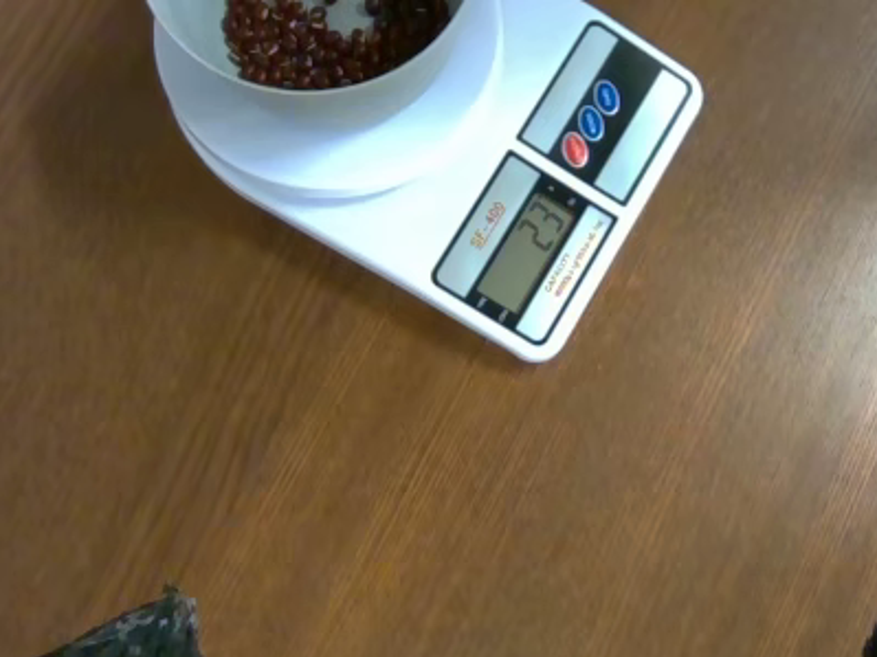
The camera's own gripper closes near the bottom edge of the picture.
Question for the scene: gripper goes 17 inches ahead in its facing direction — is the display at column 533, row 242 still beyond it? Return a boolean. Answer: false
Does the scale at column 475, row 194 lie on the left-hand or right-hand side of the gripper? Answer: left
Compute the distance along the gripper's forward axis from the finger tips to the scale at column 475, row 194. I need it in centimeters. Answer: about 23.9 centimeters
